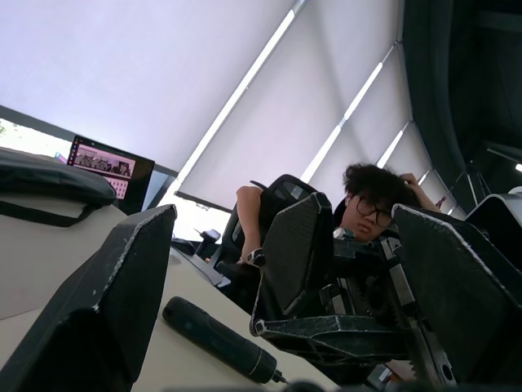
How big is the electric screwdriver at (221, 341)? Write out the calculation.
Physical size ≈ 19.9 cm
Opposite edges: (166, 305), (279, 379)
Size in the image = √((279 - 166)² + (379 - 305)²) = 135 px
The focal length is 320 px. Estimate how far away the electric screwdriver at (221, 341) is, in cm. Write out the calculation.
Depth = focal length × physical size / size in the image = 320 × 19.9 / 135 = 47.2 cm
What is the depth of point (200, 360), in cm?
41.5
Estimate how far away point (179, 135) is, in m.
1.371
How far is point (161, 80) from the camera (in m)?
1.139
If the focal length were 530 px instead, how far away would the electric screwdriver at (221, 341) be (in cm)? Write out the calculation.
Depth = focal length × physical size / size in the image = 530 × 19.9 / 135 = 78.1 cm
